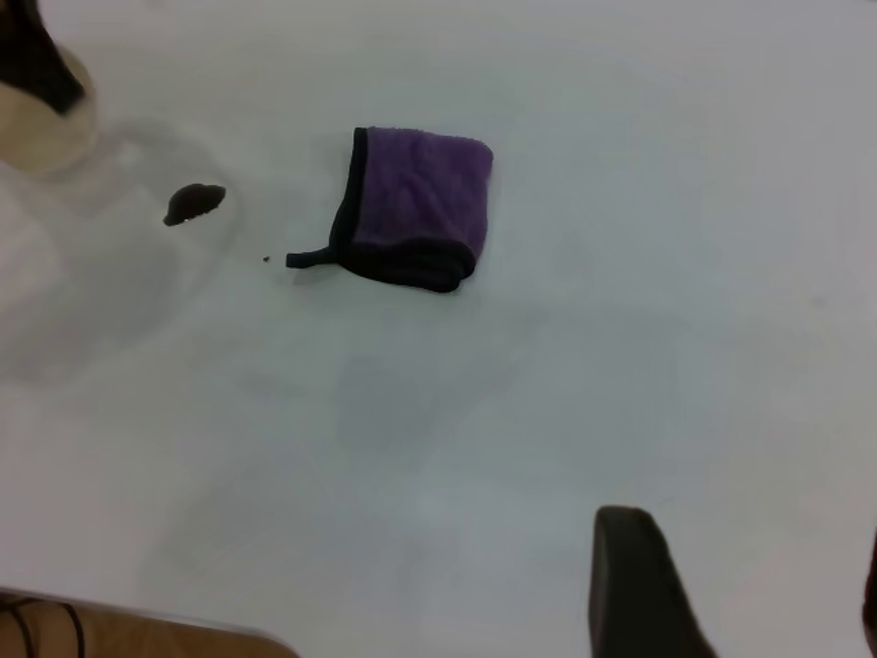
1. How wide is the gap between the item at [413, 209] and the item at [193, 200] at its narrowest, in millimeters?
80
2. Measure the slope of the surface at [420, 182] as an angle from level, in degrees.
4
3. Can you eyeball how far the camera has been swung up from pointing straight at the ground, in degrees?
31
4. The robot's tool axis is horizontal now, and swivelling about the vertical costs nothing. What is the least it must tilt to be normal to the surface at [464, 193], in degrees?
66
